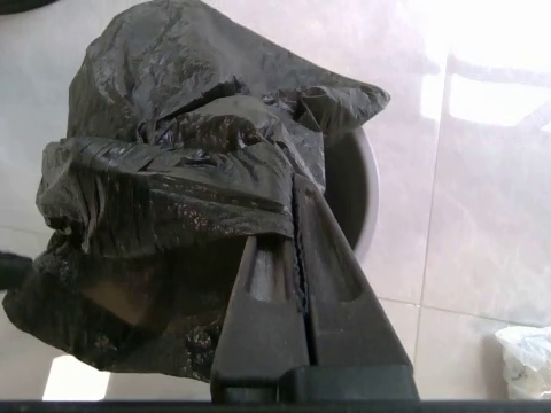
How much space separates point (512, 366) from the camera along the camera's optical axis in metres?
0.495

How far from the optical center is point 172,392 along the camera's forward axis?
0.531 metres

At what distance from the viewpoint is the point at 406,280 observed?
0.543 metres

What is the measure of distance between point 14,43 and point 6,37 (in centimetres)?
2.0

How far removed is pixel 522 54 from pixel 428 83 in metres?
0.161

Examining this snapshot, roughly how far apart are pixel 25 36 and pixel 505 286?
2.894ft

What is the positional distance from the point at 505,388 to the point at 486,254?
17.9cm

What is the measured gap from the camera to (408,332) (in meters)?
0.528

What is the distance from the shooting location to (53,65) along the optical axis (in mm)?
635

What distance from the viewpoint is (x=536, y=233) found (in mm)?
548

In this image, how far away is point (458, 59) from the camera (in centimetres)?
61.6

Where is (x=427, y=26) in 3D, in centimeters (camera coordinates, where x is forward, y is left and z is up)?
(63.1, -25.6, 30.2)

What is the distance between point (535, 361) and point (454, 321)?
4.10 inches

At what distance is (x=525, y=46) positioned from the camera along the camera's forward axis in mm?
616

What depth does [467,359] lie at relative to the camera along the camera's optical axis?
1.688 feet

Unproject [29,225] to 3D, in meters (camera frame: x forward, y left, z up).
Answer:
(0.603, 0.409, -0.031)

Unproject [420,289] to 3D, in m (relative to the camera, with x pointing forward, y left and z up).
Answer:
(0.539, -0.207, -0.118)

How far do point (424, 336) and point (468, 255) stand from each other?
134 millimetres
